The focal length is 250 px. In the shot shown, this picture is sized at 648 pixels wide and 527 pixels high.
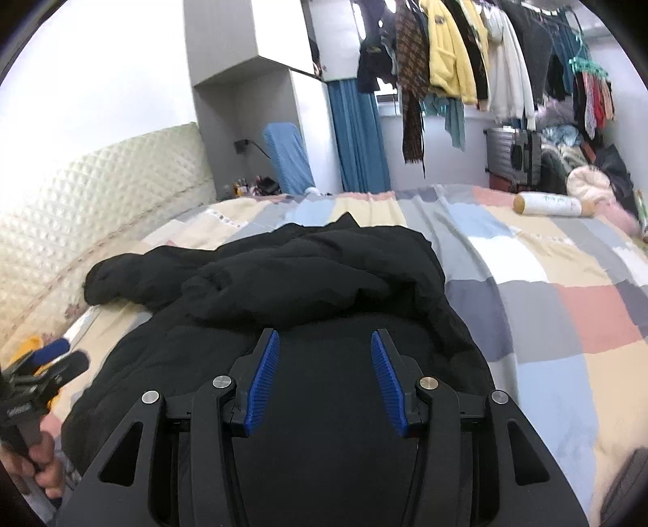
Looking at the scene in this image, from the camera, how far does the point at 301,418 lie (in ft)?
0.651

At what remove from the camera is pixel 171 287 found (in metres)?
0.436

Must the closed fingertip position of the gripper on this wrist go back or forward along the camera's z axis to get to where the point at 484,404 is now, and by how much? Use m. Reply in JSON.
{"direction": "back", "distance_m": 0.065}

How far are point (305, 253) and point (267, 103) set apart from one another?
1.335 metres

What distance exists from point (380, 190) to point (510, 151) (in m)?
1.139

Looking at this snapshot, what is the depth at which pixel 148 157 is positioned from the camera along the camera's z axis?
2.558ft

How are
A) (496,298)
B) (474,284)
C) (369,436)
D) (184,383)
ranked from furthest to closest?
1. (474,284)
2. (496,298)
3. (184,383)
4. (369,436)

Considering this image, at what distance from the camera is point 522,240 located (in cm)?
43.9

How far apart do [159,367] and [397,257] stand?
0.341 meters

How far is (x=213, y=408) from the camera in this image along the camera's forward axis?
0.062 meters

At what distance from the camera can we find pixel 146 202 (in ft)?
2.620

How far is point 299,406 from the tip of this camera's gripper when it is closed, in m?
0.125

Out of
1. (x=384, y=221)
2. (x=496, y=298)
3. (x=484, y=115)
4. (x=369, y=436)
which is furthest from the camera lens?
(x=484, y=115)

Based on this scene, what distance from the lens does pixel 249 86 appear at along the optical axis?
3.799 ft

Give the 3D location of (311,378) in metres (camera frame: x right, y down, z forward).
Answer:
(-0.011, 0.111, 0.240)

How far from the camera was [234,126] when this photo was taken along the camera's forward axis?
1289 mm

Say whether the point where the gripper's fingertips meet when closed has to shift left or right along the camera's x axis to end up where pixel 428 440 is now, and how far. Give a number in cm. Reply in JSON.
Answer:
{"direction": "right", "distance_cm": 2.8}

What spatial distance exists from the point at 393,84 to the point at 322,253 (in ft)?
5.622

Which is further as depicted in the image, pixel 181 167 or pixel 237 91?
pixel 237 91

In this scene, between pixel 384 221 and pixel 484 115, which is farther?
pixel 484 115

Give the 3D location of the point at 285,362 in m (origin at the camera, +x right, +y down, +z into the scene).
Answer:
(-0.041, 0.103, 0.261)

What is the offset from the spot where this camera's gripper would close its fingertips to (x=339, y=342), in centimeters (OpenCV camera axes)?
(1.9, 4.7, 14.9)

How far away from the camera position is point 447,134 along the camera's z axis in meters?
1.656

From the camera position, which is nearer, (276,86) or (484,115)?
(276,86)

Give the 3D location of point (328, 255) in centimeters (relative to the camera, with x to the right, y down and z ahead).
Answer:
(0.9, -1.8, 32.3)

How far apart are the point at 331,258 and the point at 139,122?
117.3 cm

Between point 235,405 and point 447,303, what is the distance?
0.254m
